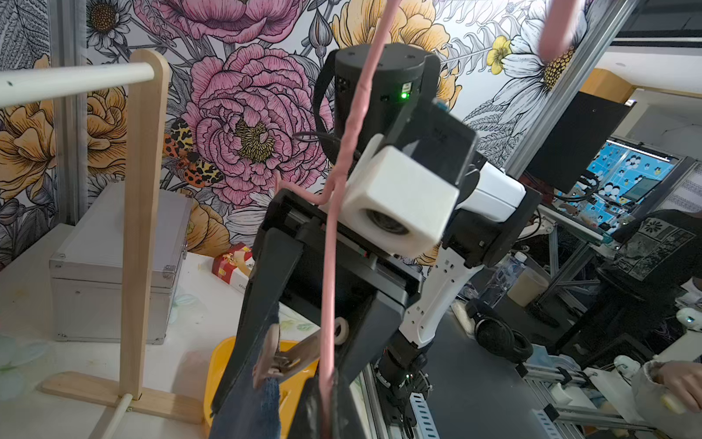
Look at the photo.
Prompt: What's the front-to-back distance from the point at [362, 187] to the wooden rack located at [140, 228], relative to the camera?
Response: approx. 19.1 centimeters

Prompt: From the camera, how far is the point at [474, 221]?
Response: approx. 46.0 centimeters

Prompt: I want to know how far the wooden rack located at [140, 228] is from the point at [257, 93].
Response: approx. 44.1 centimeters

